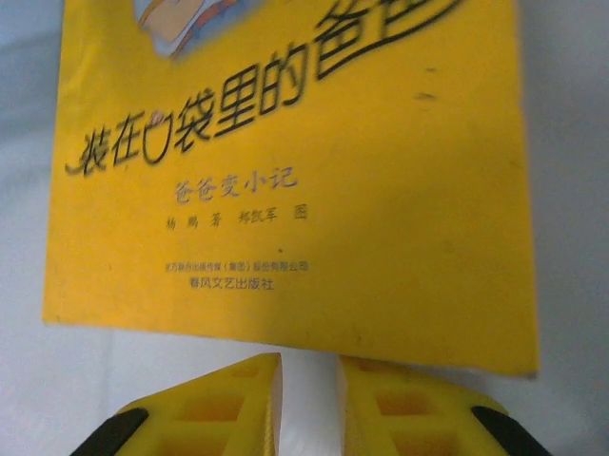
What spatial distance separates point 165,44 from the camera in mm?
113

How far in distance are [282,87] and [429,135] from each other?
0.04m

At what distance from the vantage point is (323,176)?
0.265ft

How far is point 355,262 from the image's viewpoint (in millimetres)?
75

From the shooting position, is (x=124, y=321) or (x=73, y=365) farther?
(x=73, y=365)

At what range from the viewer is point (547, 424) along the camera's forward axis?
87 mm

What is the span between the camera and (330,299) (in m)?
0.08

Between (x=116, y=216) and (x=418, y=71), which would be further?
(x=116, y=216)

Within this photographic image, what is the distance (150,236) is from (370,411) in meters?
0.08

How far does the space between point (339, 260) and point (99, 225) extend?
3.37 inches

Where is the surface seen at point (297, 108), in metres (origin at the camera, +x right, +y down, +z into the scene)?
(-0.002, -0.028, 0.086)

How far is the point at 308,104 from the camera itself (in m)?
0.09

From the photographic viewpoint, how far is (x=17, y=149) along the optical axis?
0.571ft

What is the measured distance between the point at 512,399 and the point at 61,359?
0.17m

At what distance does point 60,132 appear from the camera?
0.454 ft

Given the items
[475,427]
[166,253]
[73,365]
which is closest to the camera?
[475,427]

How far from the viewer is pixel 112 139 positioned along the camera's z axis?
4.79 inches

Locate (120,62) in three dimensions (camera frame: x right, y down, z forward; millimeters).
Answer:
(-63, -56, 124)

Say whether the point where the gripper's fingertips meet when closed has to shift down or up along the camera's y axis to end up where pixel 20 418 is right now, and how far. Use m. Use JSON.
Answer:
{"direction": "down", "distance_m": 0.051}

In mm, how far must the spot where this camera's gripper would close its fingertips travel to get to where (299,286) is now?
26

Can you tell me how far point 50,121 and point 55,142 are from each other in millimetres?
39

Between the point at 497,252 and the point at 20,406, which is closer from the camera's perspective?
the point at 497,252

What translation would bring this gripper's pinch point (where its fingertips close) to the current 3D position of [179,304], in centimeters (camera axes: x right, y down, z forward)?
(-3.4, -1.5, 0.4)

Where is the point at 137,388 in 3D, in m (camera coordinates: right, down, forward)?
(-0.068, 0.065, 0.149)

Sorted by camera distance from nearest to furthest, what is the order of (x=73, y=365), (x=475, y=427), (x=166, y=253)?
(x=475, y=427) → (x=166, y=253) → (x=73, y=365)

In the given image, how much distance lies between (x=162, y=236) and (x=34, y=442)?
136 mm

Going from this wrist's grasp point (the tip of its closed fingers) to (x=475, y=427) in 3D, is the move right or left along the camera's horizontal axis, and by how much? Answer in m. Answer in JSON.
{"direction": "right", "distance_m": 0.025}
